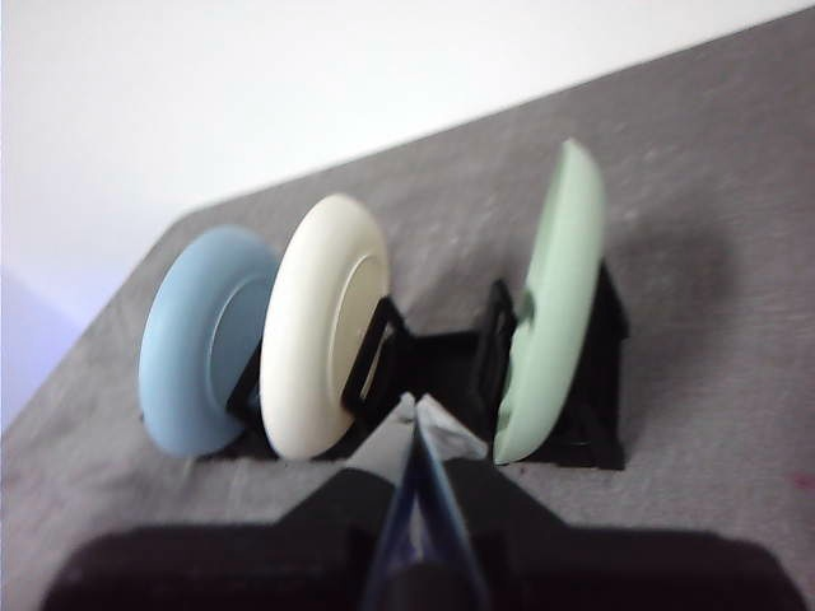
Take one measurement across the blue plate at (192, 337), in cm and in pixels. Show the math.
Real size ~ 18.8 cm
Opposite edges: (176, 455), (227, 225)
Size in the image = sqrt((227 - 176)**2 + (455 - 225)**2) = 236 px
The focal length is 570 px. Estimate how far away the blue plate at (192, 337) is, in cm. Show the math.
Depth = focal length * real size / size in the image = 570 * 18.8 / 236 = 45.4 cm
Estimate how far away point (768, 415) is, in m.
0.339
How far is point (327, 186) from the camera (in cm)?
86.5
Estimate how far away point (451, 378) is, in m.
0.476
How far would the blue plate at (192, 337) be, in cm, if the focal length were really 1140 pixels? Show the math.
Depth = focal length * real size / size in the image = 1140 * 18.8 / 236 = 90.8 cm
